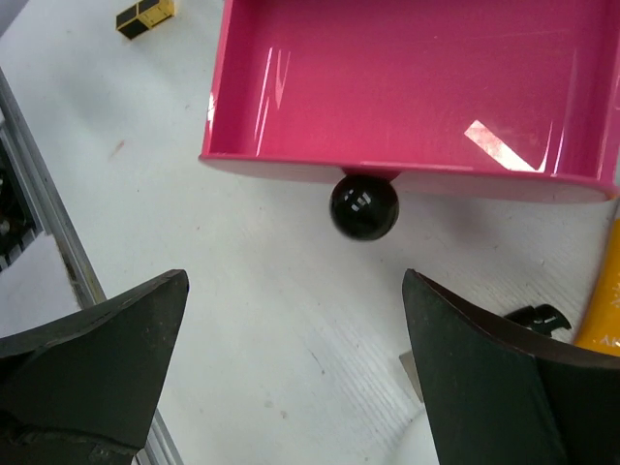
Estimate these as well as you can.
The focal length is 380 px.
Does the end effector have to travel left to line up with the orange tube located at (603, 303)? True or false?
false
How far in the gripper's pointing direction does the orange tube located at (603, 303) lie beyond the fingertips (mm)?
31 mm
